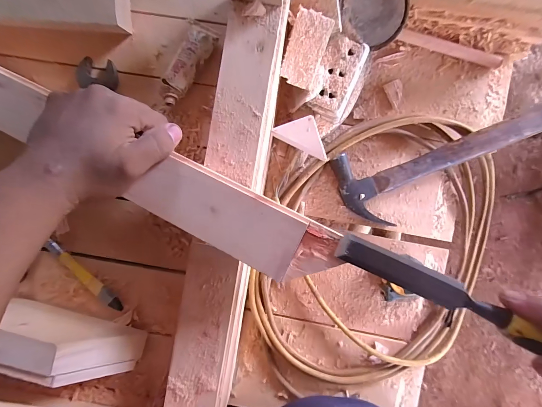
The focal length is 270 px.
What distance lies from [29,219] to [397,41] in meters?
0.51

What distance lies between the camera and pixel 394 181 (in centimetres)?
40.0

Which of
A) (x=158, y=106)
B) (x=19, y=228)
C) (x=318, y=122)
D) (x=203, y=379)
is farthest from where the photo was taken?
(x=318, y=122)

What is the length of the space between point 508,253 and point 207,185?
5.075 feet

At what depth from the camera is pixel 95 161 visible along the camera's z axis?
0.22 m

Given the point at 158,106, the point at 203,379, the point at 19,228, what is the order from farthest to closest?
the point at 158,106
the point at 203,379
the point at 19,228

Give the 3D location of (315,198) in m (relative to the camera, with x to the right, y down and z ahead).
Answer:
(0.070, -0.008, 0.433)

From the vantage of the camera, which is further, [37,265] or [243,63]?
[37,265]

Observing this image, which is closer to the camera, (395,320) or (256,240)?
(256,240)

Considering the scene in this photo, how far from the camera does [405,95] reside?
428 mm

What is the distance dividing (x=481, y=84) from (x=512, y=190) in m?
1.12

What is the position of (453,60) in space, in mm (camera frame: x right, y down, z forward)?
(284, -222, 423)

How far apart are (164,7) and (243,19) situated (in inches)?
4.83

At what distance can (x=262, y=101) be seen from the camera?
29.3cm

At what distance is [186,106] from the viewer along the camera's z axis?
334 millimetres

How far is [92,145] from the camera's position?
0.22 metres

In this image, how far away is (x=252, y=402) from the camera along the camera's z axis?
0.43 metres

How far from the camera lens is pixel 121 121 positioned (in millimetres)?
233

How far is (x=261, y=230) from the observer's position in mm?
234

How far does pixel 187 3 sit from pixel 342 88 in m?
0.23

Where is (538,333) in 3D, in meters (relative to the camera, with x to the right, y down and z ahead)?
(0.180, 0.088, 0.183)

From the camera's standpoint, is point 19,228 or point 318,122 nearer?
point 19,228

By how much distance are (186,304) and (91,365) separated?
12.6 cm
